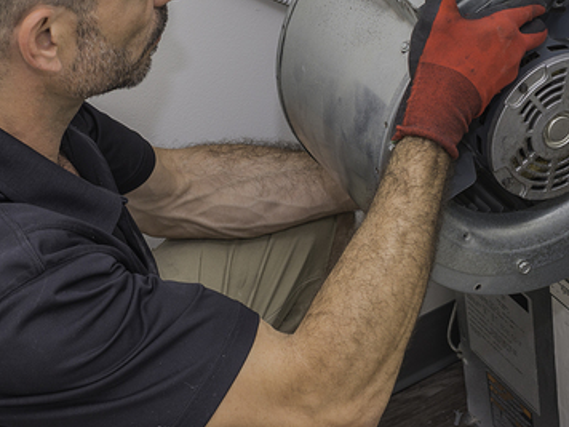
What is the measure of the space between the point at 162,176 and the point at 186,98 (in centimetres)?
13

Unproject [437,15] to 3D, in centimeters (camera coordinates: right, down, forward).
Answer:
(13, -17, 101)

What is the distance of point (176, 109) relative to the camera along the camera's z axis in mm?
1503

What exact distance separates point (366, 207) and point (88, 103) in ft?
1.25

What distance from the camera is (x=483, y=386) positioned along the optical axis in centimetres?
173

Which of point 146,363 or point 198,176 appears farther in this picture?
point 198,176

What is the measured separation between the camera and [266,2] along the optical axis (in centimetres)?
148

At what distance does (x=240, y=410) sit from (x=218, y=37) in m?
0.58

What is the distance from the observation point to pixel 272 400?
1039mm

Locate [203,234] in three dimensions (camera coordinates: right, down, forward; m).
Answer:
(-0.10, 0.02, 1.52)

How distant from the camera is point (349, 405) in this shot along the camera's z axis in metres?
1.07

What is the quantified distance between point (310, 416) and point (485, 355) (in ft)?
2.12

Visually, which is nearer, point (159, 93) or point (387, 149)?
point (387, 149)

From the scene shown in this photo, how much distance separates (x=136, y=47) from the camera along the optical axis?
111 cm

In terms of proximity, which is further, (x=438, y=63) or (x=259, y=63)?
(x=259, y=63)

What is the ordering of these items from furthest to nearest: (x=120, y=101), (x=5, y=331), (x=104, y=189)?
(x=120, y=101)
(x=104, y=189)
(x=5, y=331)

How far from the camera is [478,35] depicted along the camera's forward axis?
996 mm

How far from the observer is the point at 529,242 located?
1.16 m

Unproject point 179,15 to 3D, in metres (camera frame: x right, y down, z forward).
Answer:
(-0.12, -0.23, 1.43)

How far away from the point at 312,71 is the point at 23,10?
10.8 inches

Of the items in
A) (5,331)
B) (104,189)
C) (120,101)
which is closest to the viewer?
(5,331)

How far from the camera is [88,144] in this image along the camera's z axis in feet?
4.13
